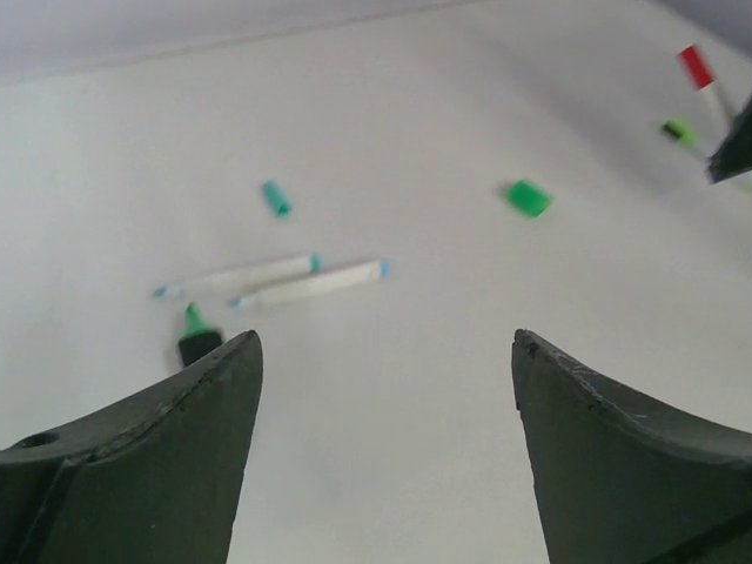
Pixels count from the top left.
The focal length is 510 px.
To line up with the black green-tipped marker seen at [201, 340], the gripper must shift left.
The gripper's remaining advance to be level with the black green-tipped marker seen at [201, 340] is 8.8 cm.
